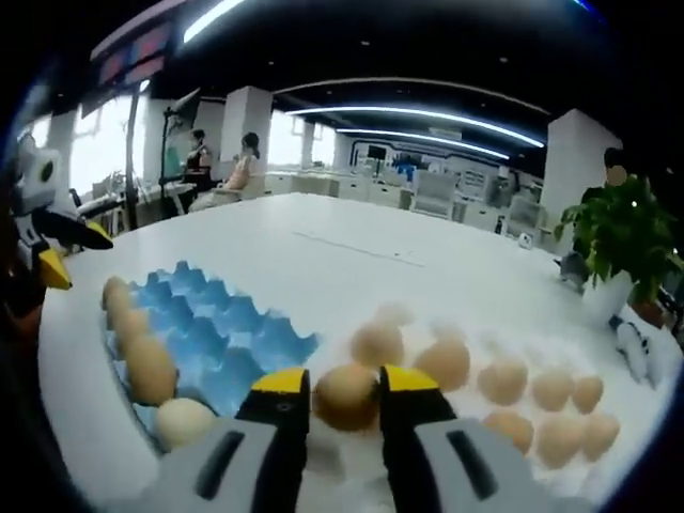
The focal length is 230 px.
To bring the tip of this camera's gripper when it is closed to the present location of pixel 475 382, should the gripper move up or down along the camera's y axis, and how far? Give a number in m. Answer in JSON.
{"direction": "down", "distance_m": 0.029}

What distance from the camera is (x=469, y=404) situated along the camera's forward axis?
10.8 centimetres

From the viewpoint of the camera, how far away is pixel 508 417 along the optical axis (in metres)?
0.082

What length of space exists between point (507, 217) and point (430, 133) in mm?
4492

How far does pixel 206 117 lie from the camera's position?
10.863 ft

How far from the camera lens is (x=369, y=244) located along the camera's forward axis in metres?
0.478

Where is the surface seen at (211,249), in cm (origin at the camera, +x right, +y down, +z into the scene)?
(-25.4, -2.8, 37.2)

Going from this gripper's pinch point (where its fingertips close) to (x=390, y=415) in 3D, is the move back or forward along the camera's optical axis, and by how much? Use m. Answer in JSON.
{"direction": "back", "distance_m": 0.058}

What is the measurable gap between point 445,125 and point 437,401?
648.4 cm

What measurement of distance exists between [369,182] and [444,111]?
3.027m

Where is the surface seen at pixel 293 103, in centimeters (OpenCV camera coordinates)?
(-125.2, -391.6, 432.2)

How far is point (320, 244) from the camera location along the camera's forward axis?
1.472ft

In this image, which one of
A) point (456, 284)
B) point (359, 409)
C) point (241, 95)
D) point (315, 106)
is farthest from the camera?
point (315, 106)

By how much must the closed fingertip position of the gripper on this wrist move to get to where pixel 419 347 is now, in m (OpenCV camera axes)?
(0.046, 0.009, 0.030)

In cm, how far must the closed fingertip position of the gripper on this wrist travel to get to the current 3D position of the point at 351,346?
2.9

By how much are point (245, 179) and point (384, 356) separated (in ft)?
7.642

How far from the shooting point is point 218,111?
3.474 metres

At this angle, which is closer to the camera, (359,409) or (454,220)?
(359,409)

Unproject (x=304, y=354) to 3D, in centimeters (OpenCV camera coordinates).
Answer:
(-3.1, 6.9, 15.9)

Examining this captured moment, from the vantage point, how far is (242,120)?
3205mm

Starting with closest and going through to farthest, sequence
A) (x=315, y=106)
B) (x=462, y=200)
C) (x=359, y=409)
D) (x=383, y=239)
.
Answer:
1. (x=359, y=409)
2. (x=383, y=239)
3. (x=462, y=200)
4. (x=315, y=106)

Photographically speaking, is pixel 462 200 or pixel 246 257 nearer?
pixel 246 257

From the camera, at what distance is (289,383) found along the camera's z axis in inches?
3.37

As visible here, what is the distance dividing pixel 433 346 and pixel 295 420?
0.378ft

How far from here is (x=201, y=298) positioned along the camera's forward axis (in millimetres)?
197

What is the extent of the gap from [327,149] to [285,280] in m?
6.606
